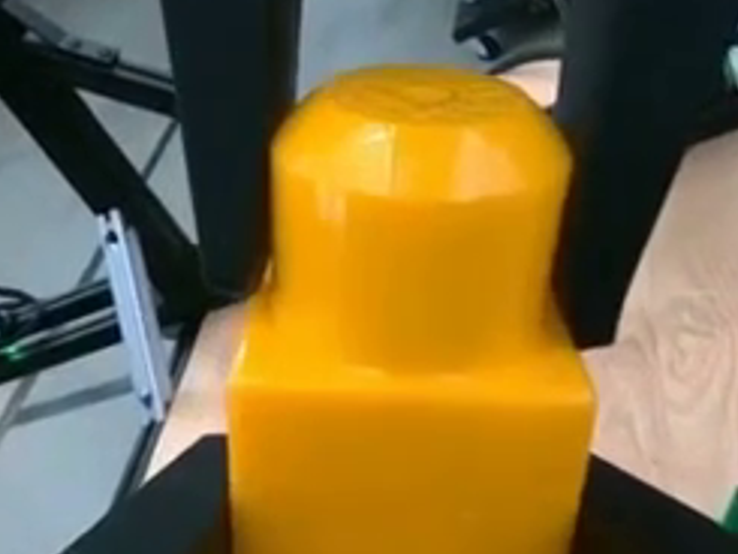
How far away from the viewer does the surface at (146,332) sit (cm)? About 66.0 centimeters from the camera.
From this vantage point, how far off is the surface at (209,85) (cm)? Its depth is about 8.5 centimeters.
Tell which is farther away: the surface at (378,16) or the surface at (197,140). My answer is the surface at (378,16).
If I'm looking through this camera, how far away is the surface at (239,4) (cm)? It's 8.3 centimeters away.
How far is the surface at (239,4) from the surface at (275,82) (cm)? Just about 0.7 centimeters.
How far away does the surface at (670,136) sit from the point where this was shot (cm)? Roughly 8.4 centimeters from the viewpoint.
